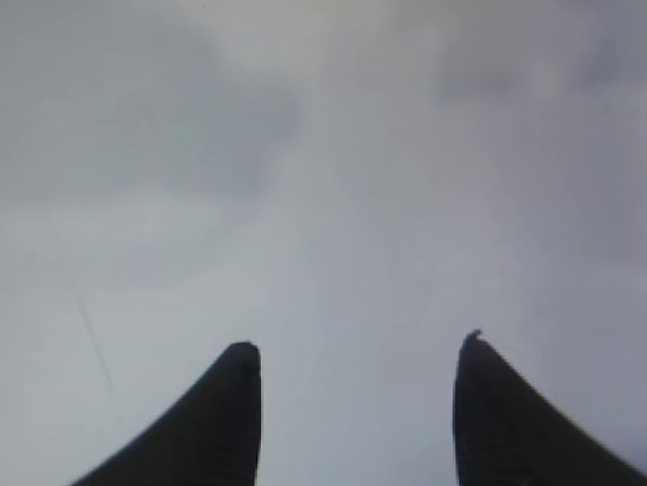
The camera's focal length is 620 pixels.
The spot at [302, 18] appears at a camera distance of 0.233 m.
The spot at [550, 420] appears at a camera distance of 0.088 m.
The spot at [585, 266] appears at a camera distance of 0.259 m.
